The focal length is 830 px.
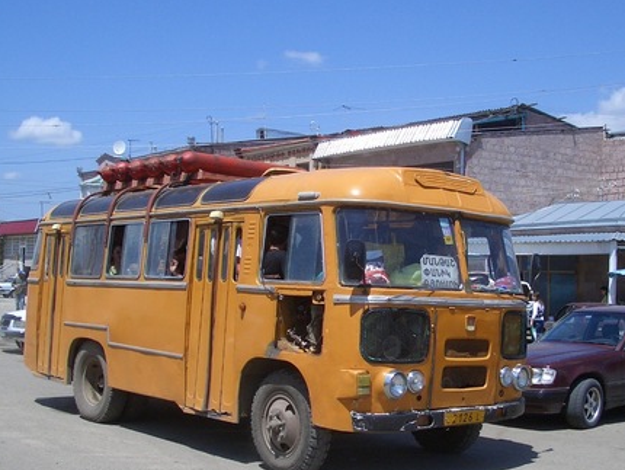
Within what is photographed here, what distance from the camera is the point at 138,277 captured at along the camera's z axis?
982cm

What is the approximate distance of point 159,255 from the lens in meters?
9.59

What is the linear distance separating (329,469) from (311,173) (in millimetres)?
2882

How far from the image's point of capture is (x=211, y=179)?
32.5ft

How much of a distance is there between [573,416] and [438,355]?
13.4 ft

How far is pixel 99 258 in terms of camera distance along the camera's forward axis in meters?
10.7

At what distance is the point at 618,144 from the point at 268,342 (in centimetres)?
2900

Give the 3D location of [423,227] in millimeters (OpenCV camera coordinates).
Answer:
(1032, -68, 7626)

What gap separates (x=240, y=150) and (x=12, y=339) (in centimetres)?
1867

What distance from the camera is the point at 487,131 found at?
2976 centimetres

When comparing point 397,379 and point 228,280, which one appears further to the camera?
point 228,280

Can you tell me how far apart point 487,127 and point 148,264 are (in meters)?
26.5

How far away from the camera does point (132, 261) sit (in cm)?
1005

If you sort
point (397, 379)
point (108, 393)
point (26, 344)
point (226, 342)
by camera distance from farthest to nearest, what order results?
point (26, 344), point (108, 393), point (226, 342), point (397, 379)

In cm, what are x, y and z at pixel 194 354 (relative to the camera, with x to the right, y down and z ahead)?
(-124, 125, 877)

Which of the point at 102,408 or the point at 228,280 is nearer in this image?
the point at 228,280

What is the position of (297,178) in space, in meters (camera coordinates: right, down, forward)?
(-0.15, -0.55, 8.01)

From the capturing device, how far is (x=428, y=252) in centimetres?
757

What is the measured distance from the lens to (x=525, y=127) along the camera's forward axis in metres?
33.3

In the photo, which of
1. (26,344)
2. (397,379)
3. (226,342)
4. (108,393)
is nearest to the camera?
(397,379)

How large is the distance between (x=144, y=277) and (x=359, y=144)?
2141cm

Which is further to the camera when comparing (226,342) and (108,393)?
(108,393)

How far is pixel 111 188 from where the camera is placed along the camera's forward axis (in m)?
11.5
